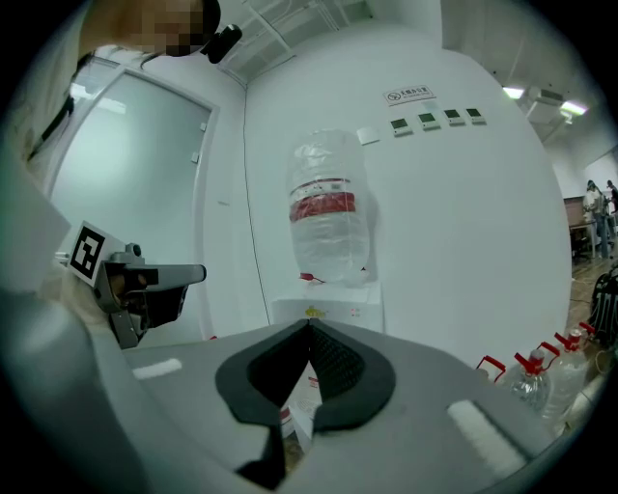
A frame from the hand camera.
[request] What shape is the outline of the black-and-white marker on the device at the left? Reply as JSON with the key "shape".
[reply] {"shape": "square"}
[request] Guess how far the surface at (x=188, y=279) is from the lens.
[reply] It's roughly 16.2 centimetres from the lens.
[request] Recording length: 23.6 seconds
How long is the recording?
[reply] The recording is 23.6 seconds long.
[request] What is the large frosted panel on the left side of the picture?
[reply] A glass door
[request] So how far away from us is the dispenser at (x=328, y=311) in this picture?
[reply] 32.4 centimetres or so.
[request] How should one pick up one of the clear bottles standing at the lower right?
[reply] Lift it by its red handle
